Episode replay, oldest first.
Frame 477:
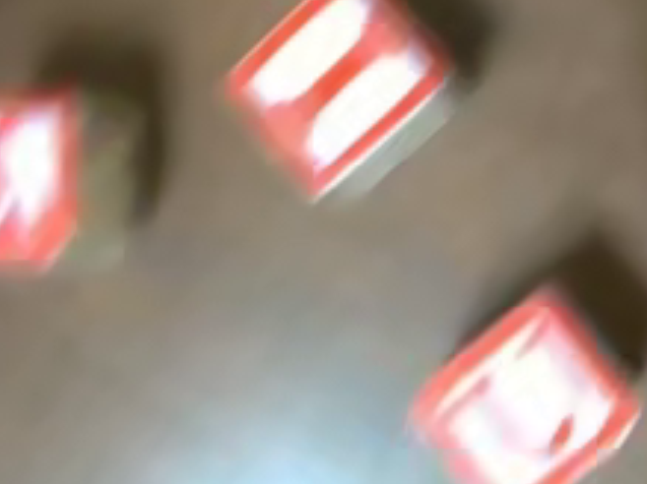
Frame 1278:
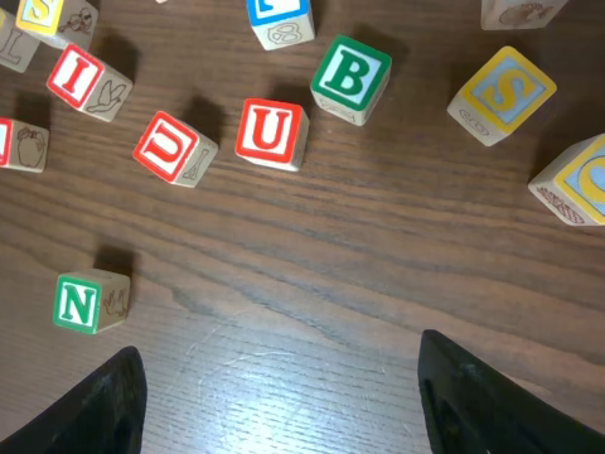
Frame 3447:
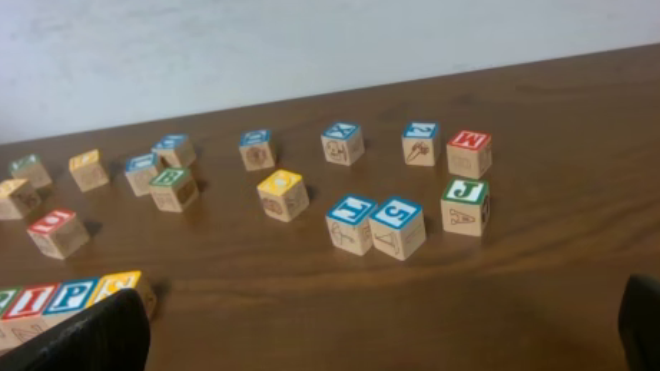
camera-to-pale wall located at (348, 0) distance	0.558 m.
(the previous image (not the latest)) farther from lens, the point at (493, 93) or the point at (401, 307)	The point at (401, 307).
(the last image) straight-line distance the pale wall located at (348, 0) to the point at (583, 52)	0.315 m.
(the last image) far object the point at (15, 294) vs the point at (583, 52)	The point at (583, 52).
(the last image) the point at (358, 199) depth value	0.360 m.
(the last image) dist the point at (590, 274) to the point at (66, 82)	0.655 m.
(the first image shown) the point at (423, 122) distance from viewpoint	0.189 m.
